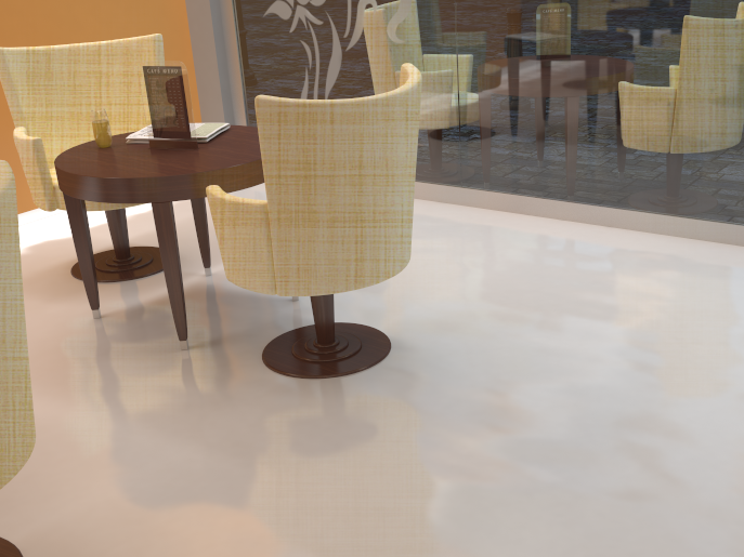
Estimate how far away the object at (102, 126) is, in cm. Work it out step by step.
Edges: (97, 109), (105, 148)
Real span ≈ 15.5 cm
Span in the image = √((105 − 97)² + (148 − 109)²) = 40 px
Focal length ≈ 960 px
Depth = focal length × real span / span in the image = 960 × 15.5 / 40 = 372.0 cm
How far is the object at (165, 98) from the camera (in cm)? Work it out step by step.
Edges: (164, 65), (171, 141)
Real span ≈ 29.4 cm
Span in the image = √((171 − 164)² + (141 − 65)²) = 76 px
Depth = focal length × real span / span in the image = 960 × 29.4 / 76 = 371.4 cm
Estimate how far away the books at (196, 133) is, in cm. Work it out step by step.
Edges: (131, 133), (223, 132)
Real span ≈ 38.0 cm
Span in the image = √((223 − 131)² + (133 − 132)²) = 92 px
Depth = focal length × real span / span in the image = 960 × 38.0 / 92 = 396.5 cm
